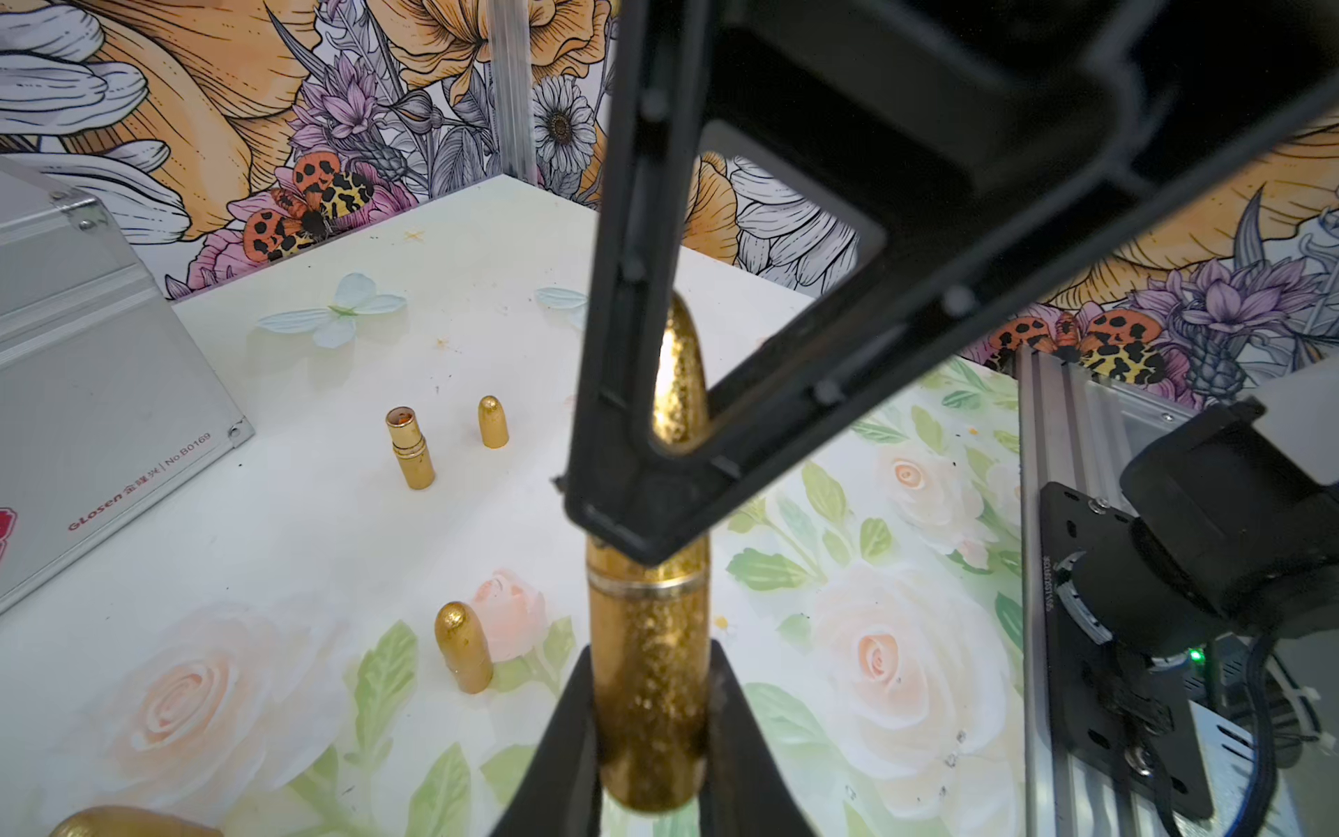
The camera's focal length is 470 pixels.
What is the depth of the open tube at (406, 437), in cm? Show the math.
Actual size ≈ 6.1 cm
Edges: (398, 406), (422, 489)
Size in the image = √((422 - 398)² + (489 - 406)²) = 86 px
Depth = focal length × actual size / size in the image = 470 × 6.1 / 86 = 33.3 cm
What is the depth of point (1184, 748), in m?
0.263
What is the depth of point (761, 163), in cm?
5.8
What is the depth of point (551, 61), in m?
0.649
